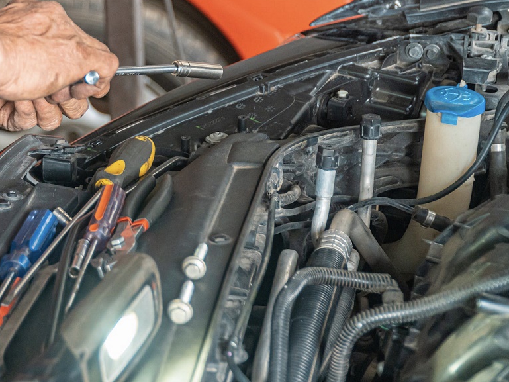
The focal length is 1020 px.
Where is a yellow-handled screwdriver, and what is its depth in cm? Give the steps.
Pixel: (127, 163)
Endpoints: (96, 187), (153, 142)
Apparent size = √((153 − 96)² + (187 − 142)²) = 73 px
True size ≈ 9.0 cm
Depth = focal length × true size / apparent size = 1020 × 9.0 / 73 = 125.8 cm
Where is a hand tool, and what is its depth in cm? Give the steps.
Pixel: (165, 69)
Endpoints: (83, 78), (223, 68)
Apparent size = √((223 − 83)² + (78 − 68)²) = 140 px
True size ≈ 18.2 cm
Depth = focal length × true size / apparent size = 1020 × 18.2 / 140 = 132.6 cm
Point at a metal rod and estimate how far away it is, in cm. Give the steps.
Pixel: (50, 249)
Endpoints: (6, 302), (98, 192)
Apparent size = √((98 − 6)² + (302 − 192)²) = 143 px
True size ≈ 15.5 cm
Depth = focal length × true size / apparent size = 1020 × 15.5 / 143 = 110.6 cm
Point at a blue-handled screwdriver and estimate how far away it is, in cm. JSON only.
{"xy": [21, 258], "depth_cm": 110.3}
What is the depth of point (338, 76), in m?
1.489
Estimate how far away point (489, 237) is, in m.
1.094
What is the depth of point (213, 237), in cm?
110.6
